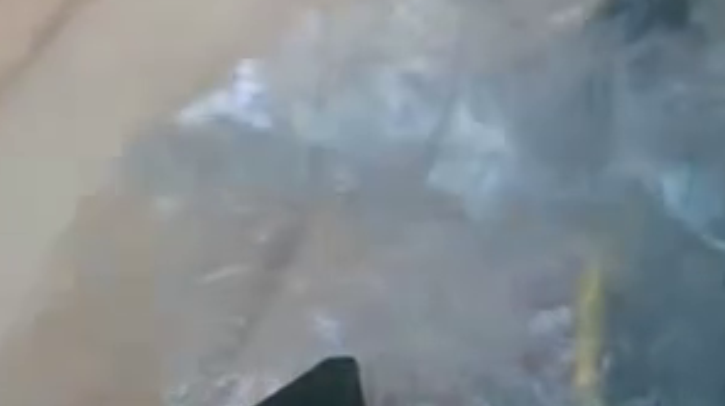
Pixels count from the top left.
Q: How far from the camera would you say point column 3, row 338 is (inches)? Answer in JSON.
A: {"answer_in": 6.0}
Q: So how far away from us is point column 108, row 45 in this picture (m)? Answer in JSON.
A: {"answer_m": 0.172}
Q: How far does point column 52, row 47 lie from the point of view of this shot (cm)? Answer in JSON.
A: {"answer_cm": 16.8}
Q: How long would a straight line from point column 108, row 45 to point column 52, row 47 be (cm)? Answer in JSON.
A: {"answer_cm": 1.1}
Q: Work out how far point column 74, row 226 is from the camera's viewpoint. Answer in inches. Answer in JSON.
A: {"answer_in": 6.3}
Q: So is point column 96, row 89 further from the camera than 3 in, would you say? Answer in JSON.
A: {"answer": true}
